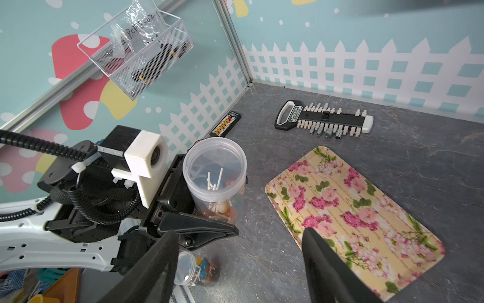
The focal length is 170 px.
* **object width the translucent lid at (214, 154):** 5.5 cm
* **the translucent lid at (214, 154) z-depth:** 15.8 cm
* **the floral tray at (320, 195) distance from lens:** 43.4 cm
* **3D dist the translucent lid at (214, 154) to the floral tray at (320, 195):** 37.7 cm
